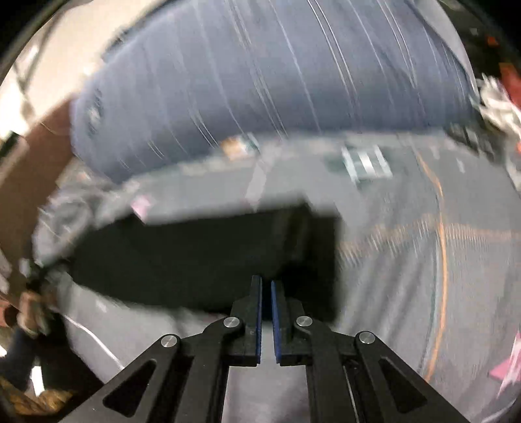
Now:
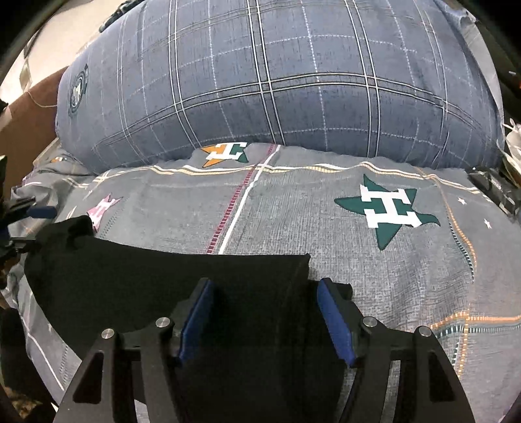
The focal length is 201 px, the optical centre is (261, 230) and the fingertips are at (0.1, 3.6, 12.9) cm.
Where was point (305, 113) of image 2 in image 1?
[297, 105]
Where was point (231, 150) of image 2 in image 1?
[241, 140]
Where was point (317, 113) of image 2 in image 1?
[306, 104]
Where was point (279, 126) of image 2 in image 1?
[278, 118]
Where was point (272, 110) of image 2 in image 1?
[270, 106]
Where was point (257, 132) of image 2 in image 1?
[261, 124]
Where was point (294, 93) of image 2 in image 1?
[285, 91]
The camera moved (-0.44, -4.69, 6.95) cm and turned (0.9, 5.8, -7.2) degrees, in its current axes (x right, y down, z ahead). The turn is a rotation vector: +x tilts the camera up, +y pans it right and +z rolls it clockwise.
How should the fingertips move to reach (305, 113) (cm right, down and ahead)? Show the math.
In image 1: (297, 105)
Lens distortion: too large to triangulate
Depth ≈ 25.6 cm
Right of the camera ≈ 6.5 cm
Down from the camera ≈ -17.5 cm
From the fingertips = (right, down, depth) - fingertips = (6.5, -17.5, 25.6) - (0.1, 3.6, 12.9) = (6.4, -21.1, 12.7) cm
Between the fingers? no
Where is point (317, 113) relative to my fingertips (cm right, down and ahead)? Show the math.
In image 1: (306, 104)
Lens distortion: too large to triangulate
Depth ≈ 25.2 cm
Right of the camera ≈ 8.2 cm
Down from the camera ≈ -17.3 cm
From the fingertips = (right, down, depth) - fingertips = (8.2, -17.3, 25.2) - (0.1, 3.6, 12.9) = (8.1, -20.9, 12.3) cm
Between the fingers? no
